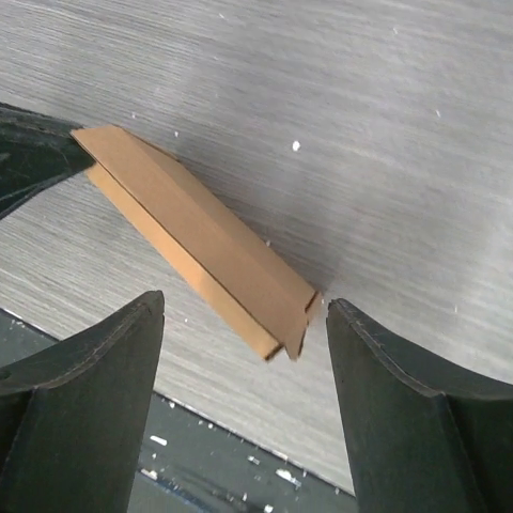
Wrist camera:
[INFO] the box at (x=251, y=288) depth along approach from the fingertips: 2.1 centimetres
